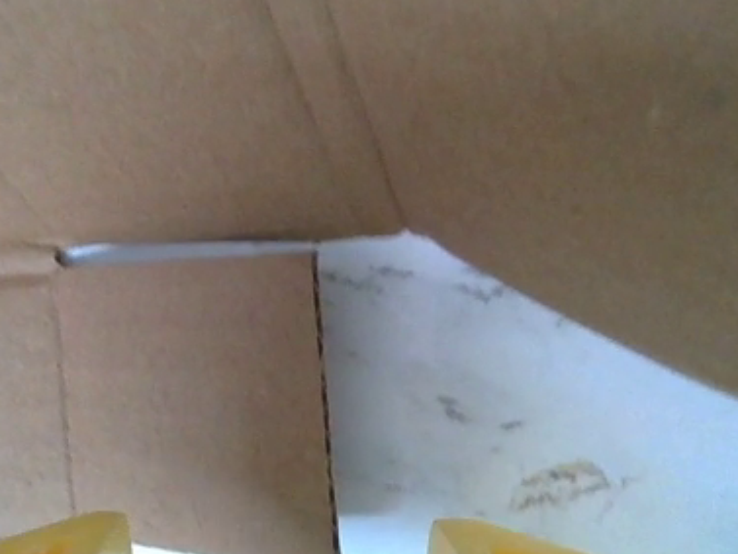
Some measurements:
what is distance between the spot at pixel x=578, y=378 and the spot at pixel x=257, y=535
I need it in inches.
About 2.0 in apart.

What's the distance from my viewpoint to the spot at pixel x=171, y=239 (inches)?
The spot at pixel x=171, y=239 sits about 4.6 in away.

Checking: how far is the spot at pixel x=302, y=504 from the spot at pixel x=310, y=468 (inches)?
It's about 0.2 in.

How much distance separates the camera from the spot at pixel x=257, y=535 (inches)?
The spot at pixel x=257, y=535 sits about 4.5 in away.

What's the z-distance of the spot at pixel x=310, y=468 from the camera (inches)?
It's 4.4 in away.

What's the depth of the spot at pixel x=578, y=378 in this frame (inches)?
Around 4.1 in.

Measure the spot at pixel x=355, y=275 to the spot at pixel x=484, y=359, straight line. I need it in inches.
About 0.8 in.

